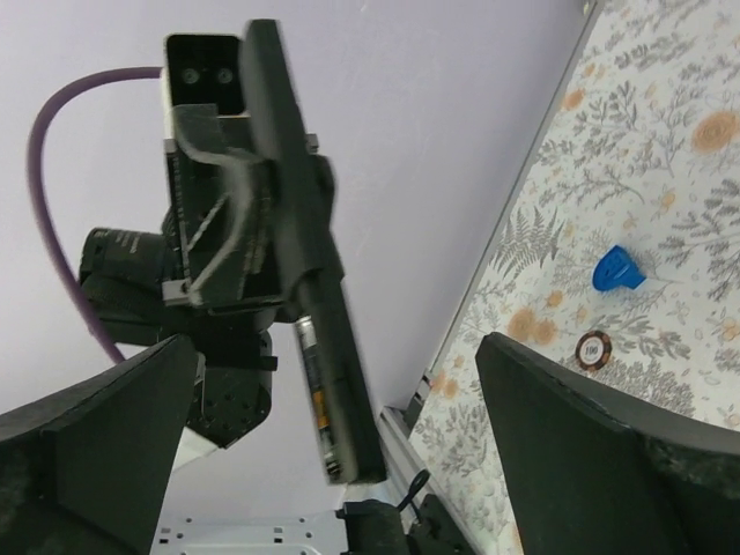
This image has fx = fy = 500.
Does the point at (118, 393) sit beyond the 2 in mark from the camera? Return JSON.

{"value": true}

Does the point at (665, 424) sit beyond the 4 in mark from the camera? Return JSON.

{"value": false}

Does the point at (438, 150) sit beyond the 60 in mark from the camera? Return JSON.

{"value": false}

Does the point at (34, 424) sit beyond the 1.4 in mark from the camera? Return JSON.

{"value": true}

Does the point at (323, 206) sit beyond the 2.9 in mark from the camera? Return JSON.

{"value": true}

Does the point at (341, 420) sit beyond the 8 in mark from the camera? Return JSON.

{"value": false}

